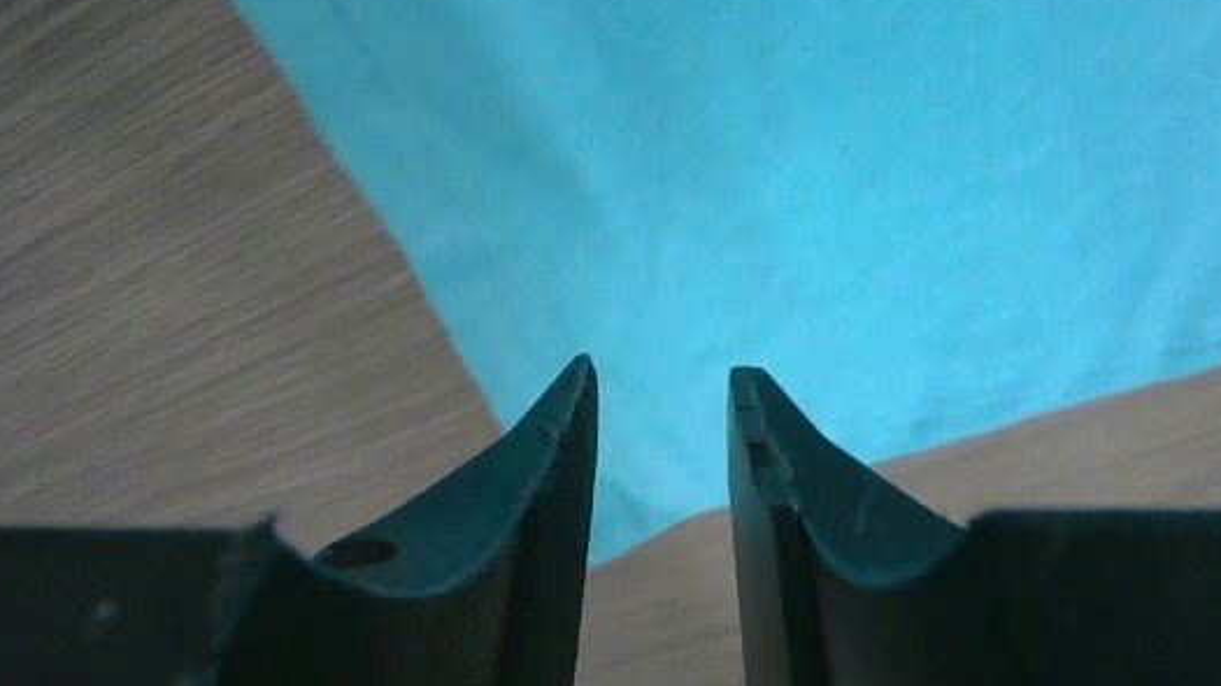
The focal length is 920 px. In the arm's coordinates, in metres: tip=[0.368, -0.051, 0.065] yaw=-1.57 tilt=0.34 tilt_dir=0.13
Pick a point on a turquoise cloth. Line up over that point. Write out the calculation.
Turquoise cloth: pixel (952, 66)
Spot straight below the gripper: (681, 222)
Offset right in the picture: about 0.052 m
Offset up in the picture: about 0.036 m
Picture right, in the arm's axes = (cos(yaw), sin(yaw)) = (cos(-1.57), sin(-1.57)) = (0.001, -1.000)
Picture up, in the arm's axes = (-sin(yaw), cos(yaw)) = (1.000, 0.001)
Move = offset right * picture right + offset up * picture up = 0.052 * (0.001, -1.000) + 0.036 * (1.000, 0.001) = (0.036, -0.052) m
Goal = tip + move = (0.368, -0.051) + (0.036, -0.052) = (0.404, -0.103) m
Length of the move = sqrt(0.036^2 + (-0.052)^2) = 0.063 m
Lined up before the move (within 0.02 m)? 0.063 >= 0.02, so no
